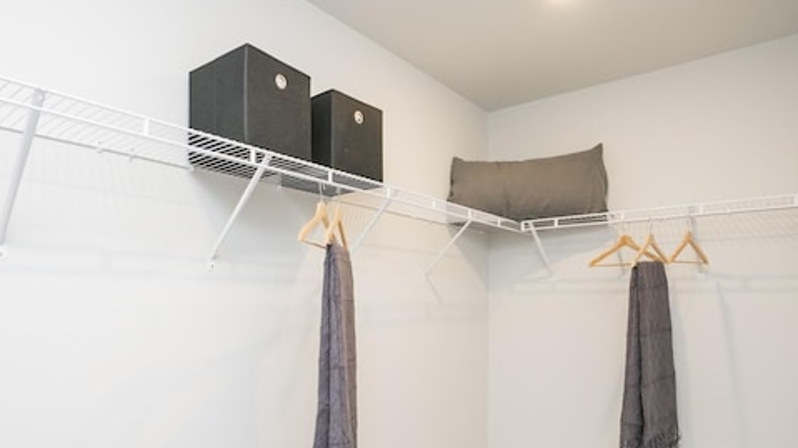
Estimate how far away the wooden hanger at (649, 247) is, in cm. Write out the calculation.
Edges: (634, 260), (669, 260)
Real span ≈ 15.8 cm
Span in the image = 669 - 634 = 35 px
Focal length ≈ 530 px
Depth = focal length × real span / span in the image = 530 × 15.8 / 35 = 239.3 cm
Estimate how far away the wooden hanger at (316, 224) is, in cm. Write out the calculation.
Edges: (324, 201), (307, 244)
Real span ≈ 13.6 cm
Span in the image = √((324 - 307)² + (244 - 201)²) = 46 px
Depth = focal length × real span / span in the image = 530 × 13.6 / 46 = 156.7 cm
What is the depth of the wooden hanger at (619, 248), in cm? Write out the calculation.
Edges: (588, 264), (657, 252)
Real span ≈ 32.1 cm
Span in the image = √((657 - 588)² + (264 - 252)²) = 70 px
Depth = focal length × real span / span in the image = 530 × 32.1 / 70 = 243.0 cm
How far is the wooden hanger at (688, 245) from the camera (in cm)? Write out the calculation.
Edges: (667, 260), (708, 260)
Real span ≈ 18.4 cm
Span in the image = 708 - 667 = 41 px
Depth = focal length × real span / span in the image = 530 × 18.4 / 41 = 237.9 cm
